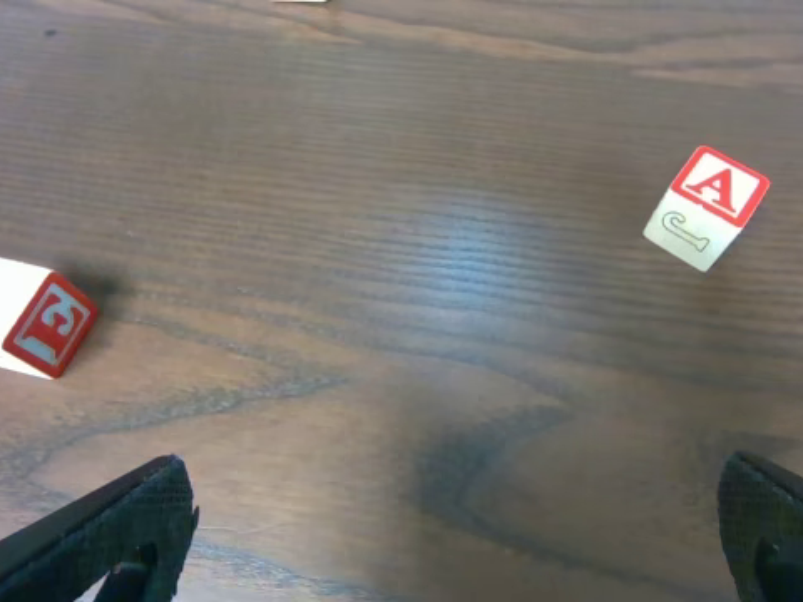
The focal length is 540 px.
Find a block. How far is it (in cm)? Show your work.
Location: (708, 204)
Endpoints: (677, 256), (734, 161)
Apparent size = √((734 − 677)² + (256 − 161)²) = 111 px
Real size ≈ 4.1 cm
Distance from the camera = focal length × real size / apparent size = 540 × 4.1 / 111 = 19.9 cm
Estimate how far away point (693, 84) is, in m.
0.27
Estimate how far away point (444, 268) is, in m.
0.21
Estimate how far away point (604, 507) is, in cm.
17.4
